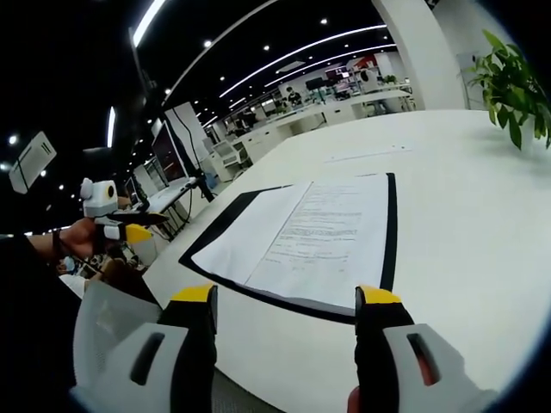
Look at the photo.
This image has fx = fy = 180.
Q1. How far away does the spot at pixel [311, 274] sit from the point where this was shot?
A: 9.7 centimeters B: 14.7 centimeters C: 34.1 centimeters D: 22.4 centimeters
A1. D

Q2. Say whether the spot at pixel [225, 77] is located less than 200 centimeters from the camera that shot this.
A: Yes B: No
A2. B

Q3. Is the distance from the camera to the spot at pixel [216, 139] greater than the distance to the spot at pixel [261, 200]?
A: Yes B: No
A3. A

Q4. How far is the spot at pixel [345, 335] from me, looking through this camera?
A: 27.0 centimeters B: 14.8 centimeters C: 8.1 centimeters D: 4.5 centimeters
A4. B

